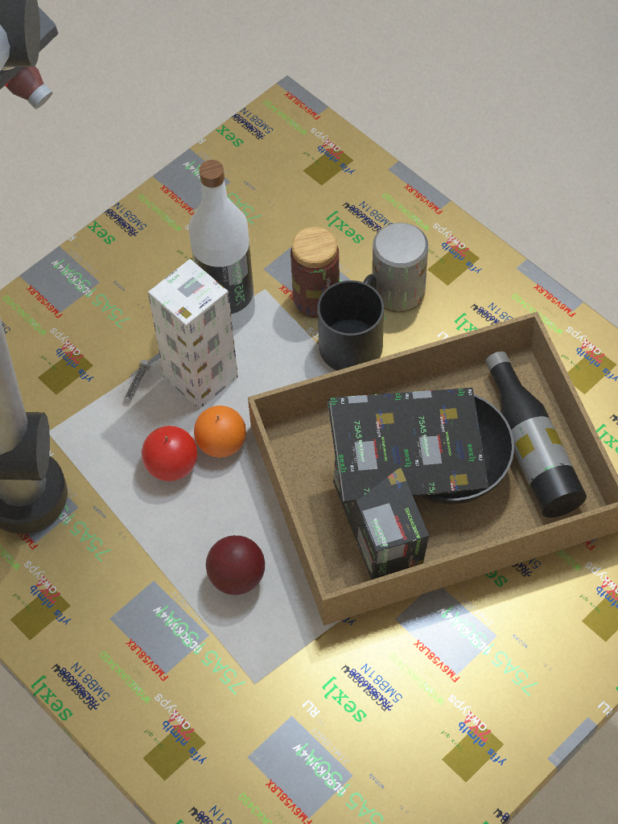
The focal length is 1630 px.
(1) distance camera the ball at (235, 565)
Solution: Close to 1.98 m.
(2) What distance separates pixel (278, 114) from the camera?
Solution: Looks like 2.43 m.
(3) In this picture, how far from the camera is the bottle at (223, 243)?
Solution: Estimated at 2.07 m.
(4) depth from camera for the can at (400, 265)
Solution: Roughly 2.16 m.
(5) need distance the can at (400, 265) to the bottle at (223, 243)
Solution: approx 0.24 m
(6) Say whether pixel (256, 138) is located less than 1 m from the camera that shot this. Answer yes or no.
Solution: No.
